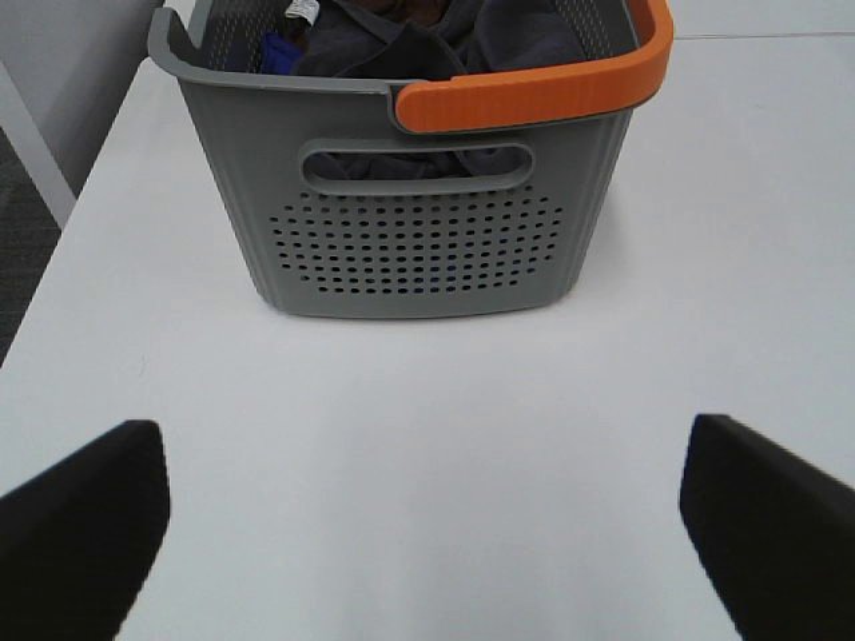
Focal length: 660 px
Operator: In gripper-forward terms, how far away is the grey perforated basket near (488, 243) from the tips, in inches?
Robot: Looks like 10.9in.
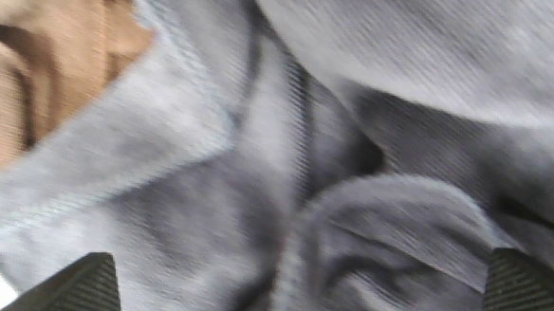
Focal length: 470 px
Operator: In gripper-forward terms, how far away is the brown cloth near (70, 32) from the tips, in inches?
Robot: Looks like 3.2in.
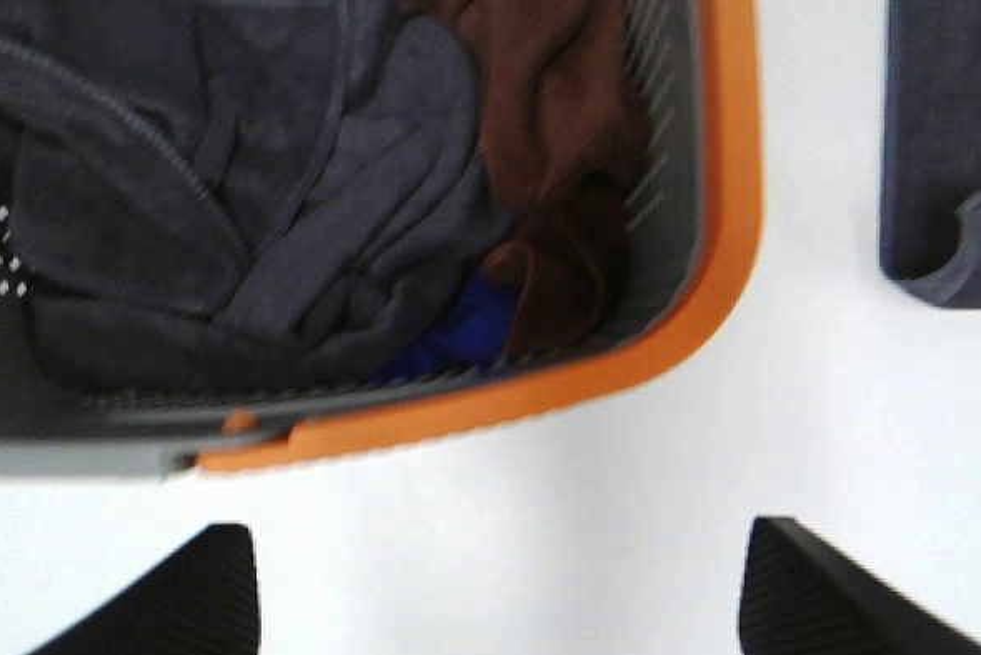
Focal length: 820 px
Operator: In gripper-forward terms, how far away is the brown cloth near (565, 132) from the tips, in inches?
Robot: Looks like 7.8in.
